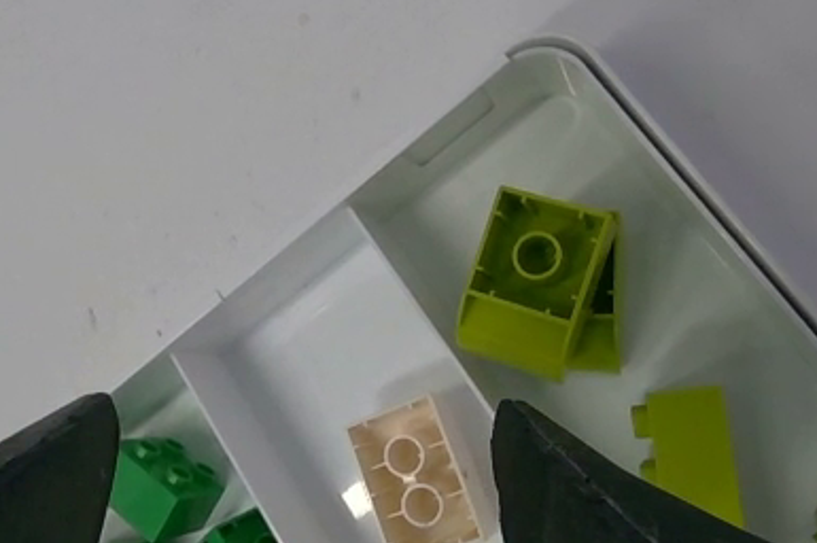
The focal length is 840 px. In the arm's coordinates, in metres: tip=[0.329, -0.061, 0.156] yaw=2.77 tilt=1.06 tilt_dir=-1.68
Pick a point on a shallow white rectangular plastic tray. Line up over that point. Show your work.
Shallow white rectangular plastic tray: at (340, 334)
Where the gripper would land: (497, 420)
Error right in the picture: about -0.054 m
Error up in the picture: about 0.031 m
Picture right, in the arm's axes = (cos(yaw), sin(yaw)) = (cos(2.77), sin(2.77)) = (-0.932, 0.363)
Picture up, in the arm's axes = (-sin(yaw), cos(yaw)) = (-0.363, -0.932)
Move = error right * picture right + error up * picture up = -0.054 * (-0.932, 0.363) + 0.031 * (-0.363, -0.932) = (0.039, -0.048) m
Target = tip + move = (0.329, -0.061) + (0.039, -0.048) = (0.368, -0.109) m
Length of the move = sqrt(0.039^2 + (-0.048)^2) = 0.062 m
Already lined up (within 0.02 m)? 0.062 >= 0.02, so no
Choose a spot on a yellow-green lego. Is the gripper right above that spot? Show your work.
Yellow-green lego: at (684, 423)
Where the gripper would land: (497, 420)
Error right in the picture: about 0.059 m
Error up in the picture: about -0.001 m
Picture right, in the arm's axes = (cos(yaw), sin(yaw)) = (cos(2.77), sin(2.77)) = (-0.932, 0.363)
Picture up, in the arm's axes = (-sin(yaw), cos(yaw)) = (-0.363, -0.932)
Move = error right * picture right + error up * picture up = 0.059 * (-0.932, 0.363) + (-0.001) * (-0.363, -0.932) = (-0.055, 0.022) m
Target = tip + move = (0.329, -0.061) + (-0.055, 0.022) = (0.274, -0.039) m
Length of the move = sqrt((-0.055)^2 + 0.022^2) = 0.059 m
Lined up (within 0.02 m)? 0.059 >= 0.02, so no
